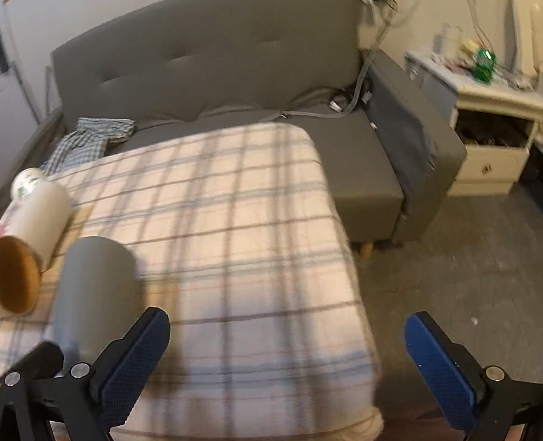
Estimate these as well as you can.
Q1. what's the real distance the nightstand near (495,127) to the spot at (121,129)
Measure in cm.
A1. About 149.6 cm apart.

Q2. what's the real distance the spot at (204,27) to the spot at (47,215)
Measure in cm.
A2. About 76.9 cm apart.

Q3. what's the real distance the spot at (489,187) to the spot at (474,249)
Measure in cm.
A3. About 32.1 cm apart.

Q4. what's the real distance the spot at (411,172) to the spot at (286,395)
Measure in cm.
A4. About 54.2 cm apart.

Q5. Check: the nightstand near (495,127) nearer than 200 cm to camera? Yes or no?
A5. Yes.

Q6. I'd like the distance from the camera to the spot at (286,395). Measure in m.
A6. The camera is 0.161 m from the spot at (286,395).

